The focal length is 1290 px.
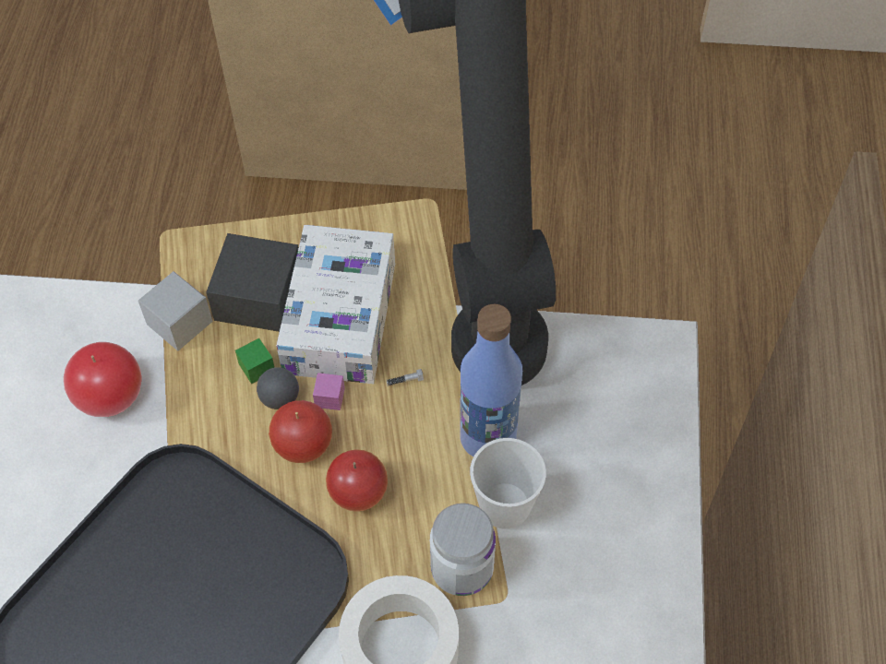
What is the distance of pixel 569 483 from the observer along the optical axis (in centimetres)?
133.7

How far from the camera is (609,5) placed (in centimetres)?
269.1

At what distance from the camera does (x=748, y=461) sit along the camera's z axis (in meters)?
1.600

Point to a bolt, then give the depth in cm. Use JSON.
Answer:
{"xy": [406, 378], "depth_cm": 139.3}

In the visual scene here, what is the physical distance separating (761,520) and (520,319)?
41.2 centimetres

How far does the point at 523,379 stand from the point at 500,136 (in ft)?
1.066

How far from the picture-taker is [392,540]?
51.32 inches

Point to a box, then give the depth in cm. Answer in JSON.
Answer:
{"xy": [337, 303], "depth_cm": 138.3}

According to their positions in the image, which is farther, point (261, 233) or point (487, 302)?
point (261, 233)

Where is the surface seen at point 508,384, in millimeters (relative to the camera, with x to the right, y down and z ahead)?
(63, 50, 1230)

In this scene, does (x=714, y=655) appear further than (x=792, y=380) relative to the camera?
Yes

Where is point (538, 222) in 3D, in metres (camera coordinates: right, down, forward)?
(0.177, -0.203, 2.391)

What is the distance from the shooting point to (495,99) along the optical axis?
1.129 m

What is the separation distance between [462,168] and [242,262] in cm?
101.9

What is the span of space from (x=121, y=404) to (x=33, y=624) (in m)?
0.236

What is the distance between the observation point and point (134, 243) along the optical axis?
237.0 centimetres

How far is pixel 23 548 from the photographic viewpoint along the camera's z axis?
130.2cm

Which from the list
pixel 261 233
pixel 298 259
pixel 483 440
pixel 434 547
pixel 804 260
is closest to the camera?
pixel 434 547

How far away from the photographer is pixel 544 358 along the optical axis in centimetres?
140.0
